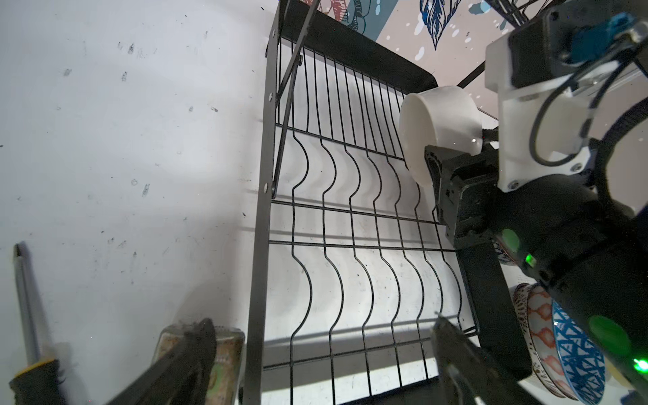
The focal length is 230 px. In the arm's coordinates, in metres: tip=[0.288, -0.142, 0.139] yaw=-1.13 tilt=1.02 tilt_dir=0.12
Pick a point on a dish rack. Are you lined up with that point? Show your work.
Dish rack: at (358, 272)
Spot straight below the gripper: (253, 326)
Offset right in the image ≈ 0.107 m
Offset up in the image ≈ 0.048 m
Image right, in the arm's axes = (cos(yaw), sin(yaw)) = (cos(-1.13), sin(-1.13)) = (0.427, -0.904)
Image up, in the arm's axes = (-sin(yaw), cos(yaw)) = (0.904, 0.427)
Move = offset right × image right + offset up × image up = 0.107 × (0.427, -0.904) + 0.048 × (0.904, 0.427) = (0.089, -0.076) m
Goal = tip + move = (0.288, -0.142) + (0.089, -0.076) = (0.377, -0.218) m
Length of the move = √(0.089² + (-0.076)²) = 0.117 m
Lined up (within 0.02 m)? 0.117 ≥ 0.02, so no
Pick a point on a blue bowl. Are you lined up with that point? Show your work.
Blue bowl: at (579, 355)
Spot straight below the gripper: (253, 326)
Offset right in the image ≈ 0.295 m
Offset up in the image ≈ -0.026 m
Image right, in the arm's axes = (cos(yaw), sin(yaw)) = (cos(-1.13), sin(-1.13)) = (0.427, -0.904)
Image up, in the arm's axes = (-sin(yaw), cos(yaw)) = (0.904, 0.427)
Move = offset right × image right + offset up × image up = 0.295 × (0.427, -0.904) + (-0.026) × (0.904, 0.427) = (0.102, -0.278) m
Goal = tip + move = (0.288, -0.142) + (0.102, -0.278) = (0.390, -0.420) m
Length of the move = √(0.102² + (-0.278)²) = 0.296 m
Lined up (within 0.02 m)? 0.296 ≥ 0.02, so no
